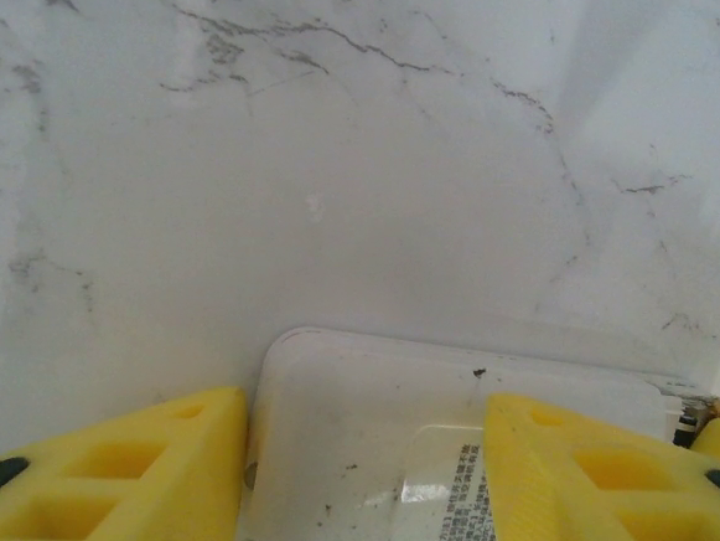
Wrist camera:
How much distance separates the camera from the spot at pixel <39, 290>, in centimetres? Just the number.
7.8
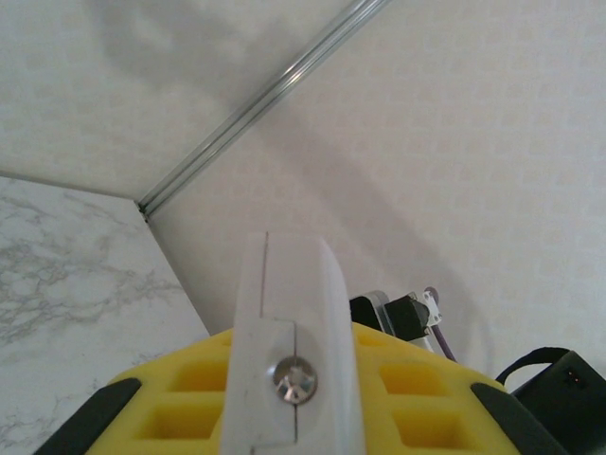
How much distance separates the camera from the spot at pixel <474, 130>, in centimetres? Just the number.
66.5
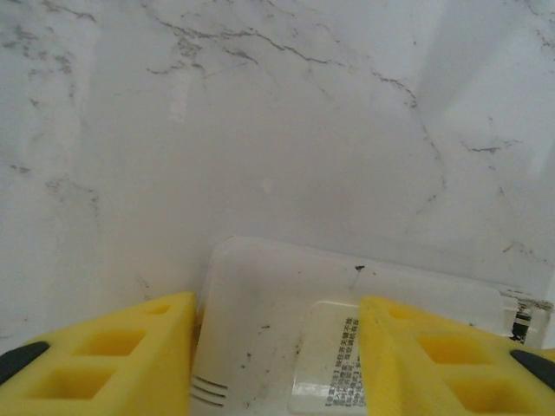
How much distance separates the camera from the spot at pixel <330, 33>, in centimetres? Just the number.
9.8
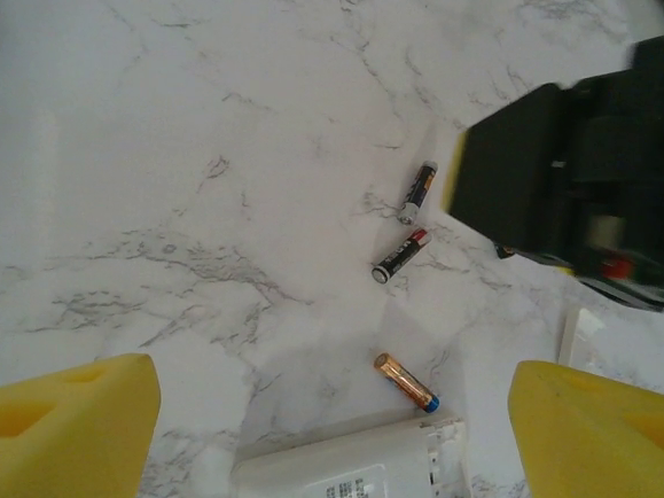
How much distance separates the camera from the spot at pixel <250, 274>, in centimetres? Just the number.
20.9
